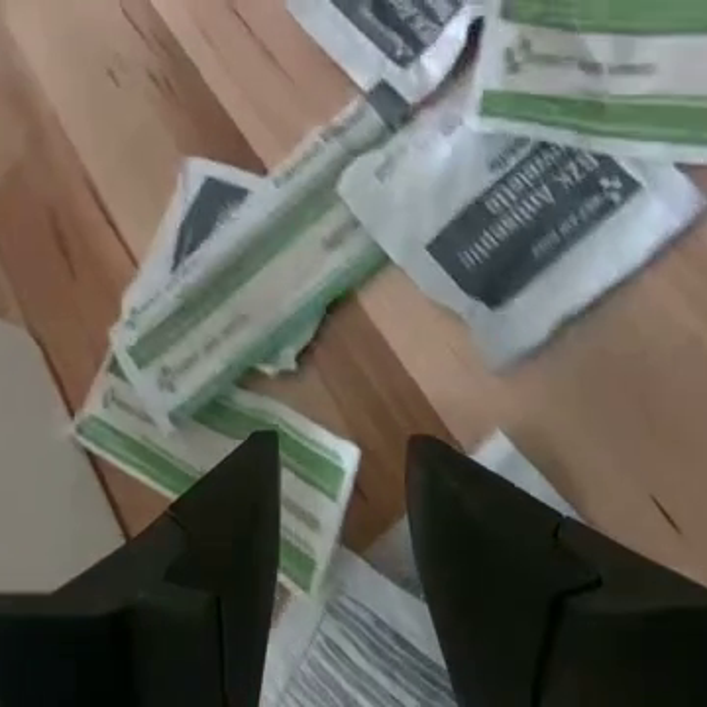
With respect to the gripper tips, the lateral displacement of the green-striped strip @ 637,120 is 5 cm right.
With respect to the fingers, the green-and-white strip @ 165,460 is located on the left.
The axial distance from the jaws to the green-and-white strip @ 165,460 is 5 cm.
The approach-axis offset between the TCP and the green-striped strip @ 637,120 is 3 cm.
